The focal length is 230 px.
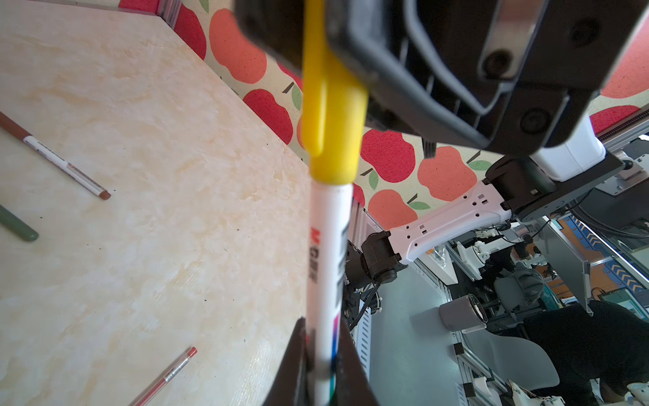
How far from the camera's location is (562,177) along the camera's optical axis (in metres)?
0.313

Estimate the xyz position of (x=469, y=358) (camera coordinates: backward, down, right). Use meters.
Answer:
(-0.706, 0.467, 0.466)

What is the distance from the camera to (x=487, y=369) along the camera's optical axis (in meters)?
0.743

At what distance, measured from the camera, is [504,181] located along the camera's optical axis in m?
0.369

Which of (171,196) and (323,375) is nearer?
(323,375)

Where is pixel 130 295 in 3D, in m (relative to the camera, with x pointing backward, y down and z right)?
(-0.265, 0.106, -0.221)

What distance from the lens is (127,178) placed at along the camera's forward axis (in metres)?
0.330

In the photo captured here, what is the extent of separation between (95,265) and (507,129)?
1.242 ft

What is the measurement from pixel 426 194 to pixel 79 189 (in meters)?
0.790

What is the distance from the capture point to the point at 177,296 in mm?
297

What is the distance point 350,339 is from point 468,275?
144.2cm

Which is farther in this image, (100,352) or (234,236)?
(234,236)

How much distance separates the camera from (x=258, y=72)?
26.20 inches

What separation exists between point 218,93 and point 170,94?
0.137 m

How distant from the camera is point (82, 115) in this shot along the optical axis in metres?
0.333

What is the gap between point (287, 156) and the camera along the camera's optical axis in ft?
2.149

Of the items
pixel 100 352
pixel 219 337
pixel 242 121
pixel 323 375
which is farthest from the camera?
pixel 242 121
